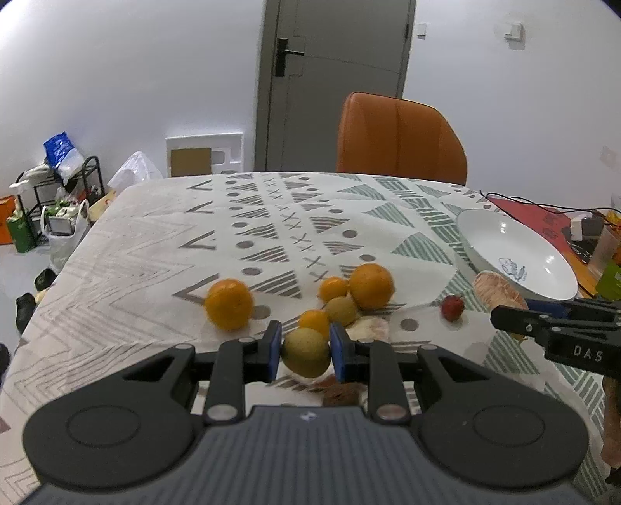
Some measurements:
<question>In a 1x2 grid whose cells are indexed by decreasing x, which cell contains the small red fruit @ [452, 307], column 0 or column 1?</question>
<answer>column 0</answer>
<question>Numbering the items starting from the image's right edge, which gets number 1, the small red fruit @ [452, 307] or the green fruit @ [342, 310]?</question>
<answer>the small red fruit</answer>
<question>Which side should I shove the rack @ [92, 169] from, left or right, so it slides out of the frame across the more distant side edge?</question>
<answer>left</answer>
